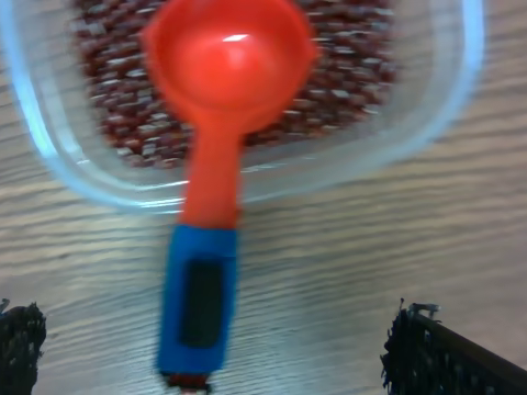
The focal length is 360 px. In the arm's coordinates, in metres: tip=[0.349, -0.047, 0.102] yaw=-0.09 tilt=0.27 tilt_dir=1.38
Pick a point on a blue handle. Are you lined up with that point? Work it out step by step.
Blue handle: at (202, 264)
Spot straight below the gripper: (218, 297)
Offset right in the image ≈ -0.005 m
Offset up in the image ≈ 0.009 m
Image right, in the arm's axes = (cos(yaw), sin(yaw)) = (cos(-0.09), sin(-0.09)) = (0.996, -0.090)
Image up, in the arm's axes = (-sin(yaw), cos(yaw)) = (0.090, 0.996)
Move = offset right · image right + offset up · image up = -0.005 · (0.996, -0.090) + 0.009 · (0.090, 0.996) = (-0.004, 0.009) m
Target = tip + move = (0.349, -0.047) + (-0.004, 0.009) = (0.345, -0.038) m
Length of the move = √((-0.004)² + 0.009²) = 0.010 m
Lined up (within 0.02 m)? 0.010 < 0.02, so yes
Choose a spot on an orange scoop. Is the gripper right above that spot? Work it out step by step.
Orange scoop: at (231, 51)
Spot straight below the gripper: (218, 297)
Offset right in the image ≈ 0.007 m
Offset up in the image ≈ 0.089 m
Image right, in the arm's axes = (cos(yaw), sin(yaw)) = (cos(-0.09), sin(-0.09)) = (0.996, -0.090)
Image up, in the arm's axes = (-sin(yaw), cos(yaw)) = (0.090, 0.996)
Move = offset right · image right + offset up · image up = 0.007 · (0.996, -0.090) + 0.089 · (0.090, 0.996) = (0.015, 0.088) m
Target = tip + move = (0.349, -0.047) + (0.015, 0.088) = (0.364, 0.041) m
Length of the move = √(0.015² + 0.088²) = 0.089 m
Lined up (within 0.02 m)? 0.089 ≥ 0.02, so no
